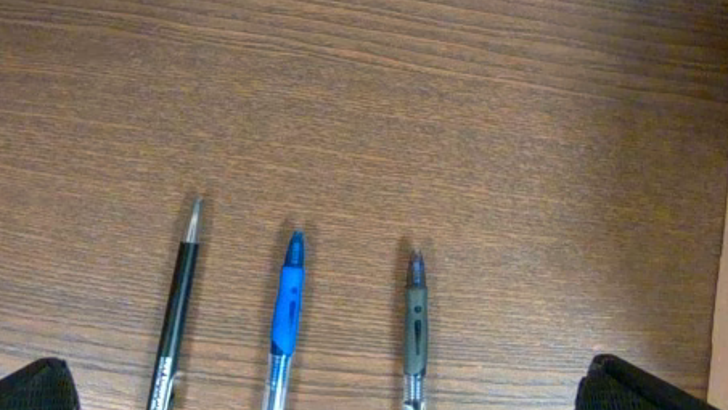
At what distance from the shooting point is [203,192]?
0.250 m

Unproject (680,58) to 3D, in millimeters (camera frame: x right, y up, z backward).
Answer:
(157, 73, -265)

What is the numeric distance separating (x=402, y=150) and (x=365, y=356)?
10.1 cm

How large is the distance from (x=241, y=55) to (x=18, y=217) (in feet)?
0.444

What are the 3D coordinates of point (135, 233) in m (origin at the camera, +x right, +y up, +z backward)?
(-0.111, -0.014, -0.248)

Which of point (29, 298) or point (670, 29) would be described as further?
point (670, 29)

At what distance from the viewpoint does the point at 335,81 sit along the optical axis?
25.6 cm

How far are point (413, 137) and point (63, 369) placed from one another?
19.4 centimetres

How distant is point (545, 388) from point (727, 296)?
96mm

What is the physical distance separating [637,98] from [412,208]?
0.407 ft

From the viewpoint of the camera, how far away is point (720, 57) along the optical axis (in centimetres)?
26.6

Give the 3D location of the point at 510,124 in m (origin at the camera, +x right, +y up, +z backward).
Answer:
(0.071, 0.039, -0.259)

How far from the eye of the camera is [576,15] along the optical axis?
26.3 cm

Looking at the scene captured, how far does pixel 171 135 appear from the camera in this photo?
25.1 cm

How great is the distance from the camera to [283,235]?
9.91 inches

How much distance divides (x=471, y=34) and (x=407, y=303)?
0.135 metres

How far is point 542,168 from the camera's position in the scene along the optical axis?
0.259 metres

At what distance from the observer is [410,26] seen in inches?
10.19

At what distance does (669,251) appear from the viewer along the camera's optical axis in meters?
0.261
